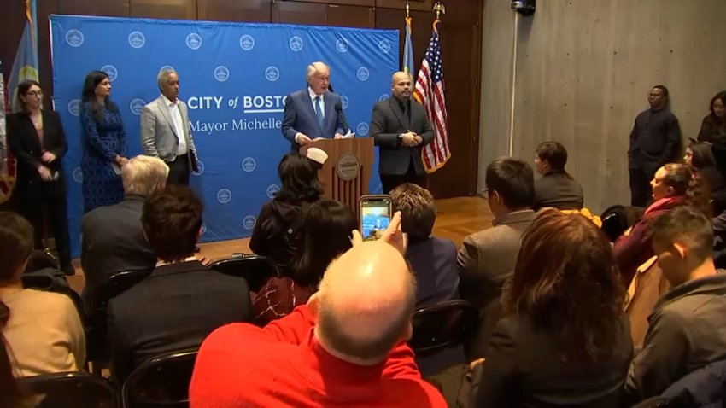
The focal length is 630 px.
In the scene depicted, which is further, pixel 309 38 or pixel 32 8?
pixel 309 38

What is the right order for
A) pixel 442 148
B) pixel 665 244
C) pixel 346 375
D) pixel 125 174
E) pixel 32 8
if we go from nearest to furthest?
pixel 346 375 → pixel 665 244 → pixel 125 174 → pixel 32 8 → pixel 442 148

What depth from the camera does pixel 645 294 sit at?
2521mm

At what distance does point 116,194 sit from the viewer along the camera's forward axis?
17.2 feet

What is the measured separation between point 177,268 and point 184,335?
0.73 ft

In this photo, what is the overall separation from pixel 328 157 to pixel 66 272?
91.9 inches

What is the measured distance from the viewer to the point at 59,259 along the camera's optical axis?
4977 millimetres

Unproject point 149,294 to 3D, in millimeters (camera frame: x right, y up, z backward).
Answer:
(-650, -276, -1899)

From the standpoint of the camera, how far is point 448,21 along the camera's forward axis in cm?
794

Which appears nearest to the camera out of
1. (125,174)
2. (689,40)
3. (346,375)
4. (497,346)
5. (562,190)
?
(346,375)

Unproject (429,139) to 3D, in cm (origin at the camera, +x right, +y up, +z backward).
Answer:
(55, 54, -521)

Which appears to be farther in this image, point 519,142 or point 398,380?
point 519,142

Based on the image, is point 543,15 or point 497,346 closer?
point 497,346

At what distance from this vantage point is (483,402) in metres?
1.55

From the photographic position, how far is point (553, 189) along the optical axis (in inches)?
147

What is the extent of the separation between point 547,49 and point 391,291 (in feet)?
23.4

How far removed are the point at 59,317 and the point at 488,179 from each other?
5.99 ft

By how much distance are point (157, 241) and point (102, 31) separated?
148 inches

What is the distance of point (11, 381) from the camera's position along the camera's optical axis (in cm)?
127

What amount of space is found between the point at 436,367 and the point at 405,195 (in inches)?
27.4

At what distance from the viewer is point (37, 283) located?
2289 mm

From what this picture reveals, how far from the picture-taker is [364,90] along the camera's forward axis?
6895 millimetres

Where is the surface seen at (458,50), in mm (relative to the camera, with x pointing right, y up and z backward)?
(1240, 1996, -8141)
